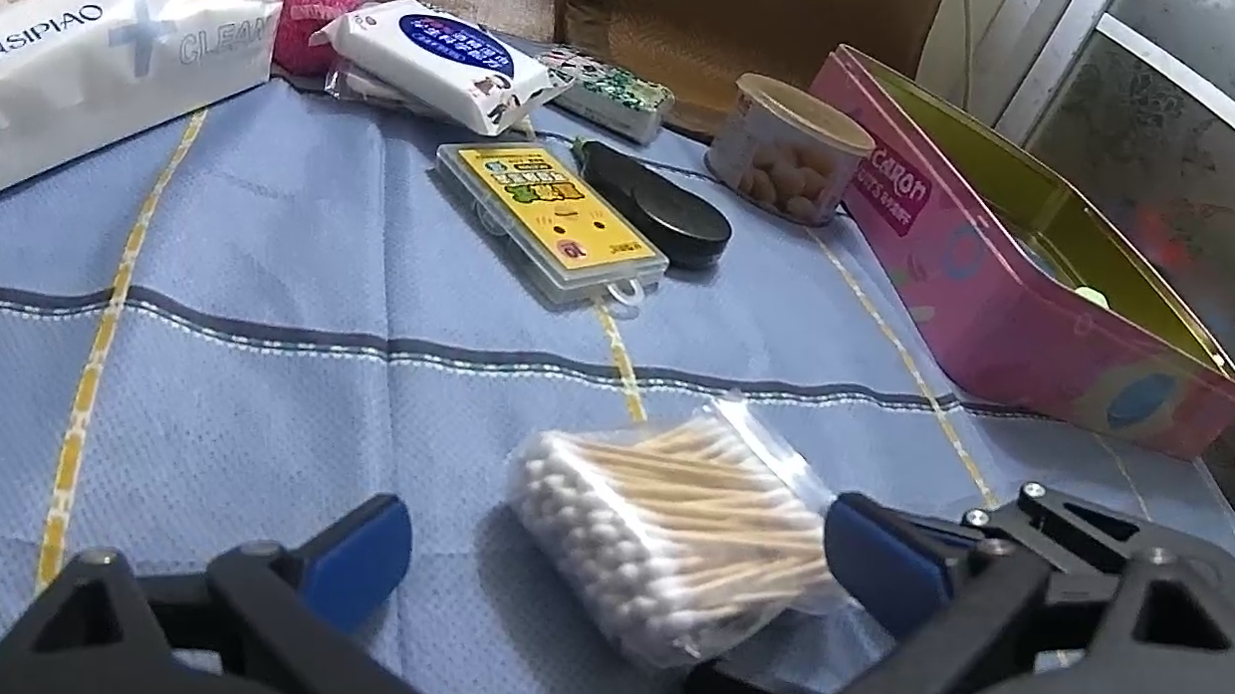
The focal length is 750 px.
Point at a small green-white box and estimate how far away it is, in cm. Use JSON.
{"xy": [612, 92], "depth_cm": 39.7}
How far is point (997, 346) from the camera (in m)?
0.33
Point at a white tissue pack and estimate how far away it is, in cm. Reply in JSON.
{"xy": [74, 17], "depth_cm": 17.8}
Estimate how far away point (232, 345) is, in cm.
18.3
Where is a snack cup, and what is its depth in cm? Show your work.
Pixel: (786, 146)
Edge pixels: (728, 119), (848, 185)
Apparent span = sqrt((848 - 728)^2 + (185 - 119)^2) = 137 px
True span: about 7.8 cm
Distance = focal length * true span / apparent span = 750 * 7.8 / 137 = 42.7 cm
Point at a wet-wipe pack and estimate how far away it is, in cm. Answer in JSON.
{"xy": [437, 52], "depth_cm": 31.8}
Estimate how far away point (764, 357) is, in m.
0.29
